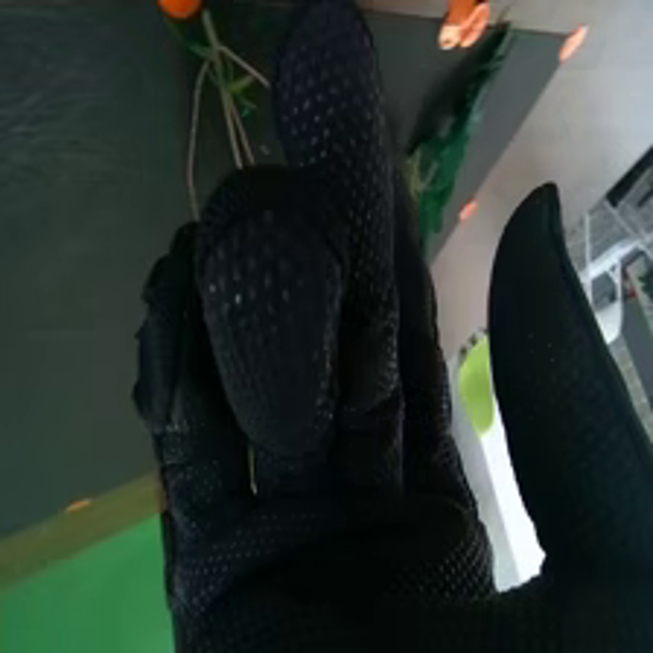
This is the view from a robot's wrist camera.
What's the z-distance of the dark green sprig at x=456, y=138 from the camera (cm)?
approx. 17.6 centimeters
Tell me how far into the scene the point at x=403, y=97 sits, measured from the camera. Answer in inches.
approx. 6.1 inches
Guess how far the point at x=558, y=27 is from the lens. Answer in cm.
approx. 17.0 centimeters
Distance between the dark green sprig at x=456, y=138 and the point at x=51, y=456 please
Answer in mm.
approx. 294 millimeters
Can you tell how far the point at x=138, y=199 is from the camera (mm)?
approx. 135 millimeters
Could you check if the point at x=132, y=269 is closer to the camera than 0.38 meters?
yep
